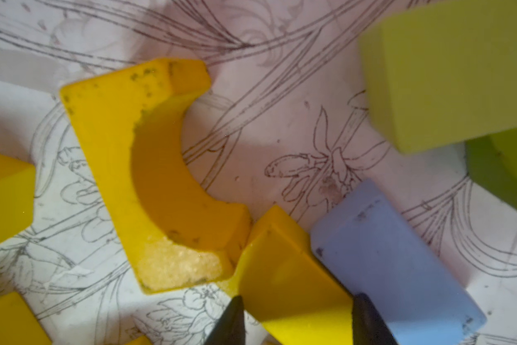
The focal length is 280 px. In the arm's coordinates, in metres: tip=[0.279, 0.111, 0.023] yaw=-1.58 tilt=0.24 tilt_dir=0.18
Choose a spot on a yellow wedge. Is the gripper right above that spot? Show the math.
Yellow wedge: pixel (285, 279)
Spot straight below the gripper: (299, 310)
Gap right in the picture ≈ -0.005 m
Gap up in the picture ≈ 0.011 m
Picture right, in the arm's axes = (cos(yaw), sin(yaw)) = (cos(-1.58), sin(-1.58)) = (-0.009, -1.000)
Picture up, in the arm's axes = (-sin(yaw), cos(yaw)) = (1.000, -0.009)
Move = gap right × picture right + gap up × picture up = -0.005 × (-0.009, -1.000) + 0.011 × (1.000, -0.009) = (0.011, 0.005) m
Goal = tip + move = (0.279, 0.111) + (0.011, 0.005) = (0.290, 0.116) m
Distance to move = √(0.011² + 0.005²) = 0.012 m
Lined up (within 0.02 m)? 0.012 < 0.02, so yes
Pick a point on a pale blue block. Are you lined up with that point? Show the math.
Pale blue block: pixel (393, 267)
Spot straight below the gripper: (299, 310)
Gap right in the picture ≈ 0.031 m
Gap up in the picture ≈ 0.015 m
Picture right, in the arm's axes = (cos(yaw), sin(yaw)) = (cos(-1.58), sin(-1.58)) = (-0.009, -1.000)
Picture up, in the arm's axes = (-sin(yaw), cos(yaw)) = (1.000, -0.009)
Move = gap right × picture right + gap up × picture up = 0.031 × (-0.009, -1.000) + 0.015 × (1.000, -0.009) = (0.015, -0.031) m
Goal = tip + move = (0.279, 0.111) + (0.015, -0.031) = (0.294, 0.080) m
Distance to move = √(0.015² + (-0.031)²) = 0.034 m
Lined up (within 0.02 m)? 0.034 ≥ 0.02, so no
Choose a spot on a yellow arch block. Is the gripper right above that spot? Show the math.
Yellow arch block: pixel (161, 176)
Spot straight below the gripper: (299, 310)
Gap right in the picture ≈ -0.042 m
Gap up in the picture ≈ 0.045 m
Picture right, in the arm's axes = (cos(yaw), sin(yaw)) = (cos(-1.58), sin(-1.58)) = (-0.009, -1.000)
Picture up, in the arm's axes = (-sin(yaw), cos(yaw)) = (1.000, -0.009)
Move = gap right × picture right + gap up × picture up = -0.042 × (-0.009, -1.000) + 0.045 × (1.000, -0.009) = (0.045, 0.042) m
Goal = tip + move = (0.279, 0.111) + (0.045, 0.042) = (0.324, 0.153) m
Distance to move = √(0.045² + 0.042²) = 0.062 m
Lined up (within 0.02 m)? 0.062 ≥ 0.02, so no
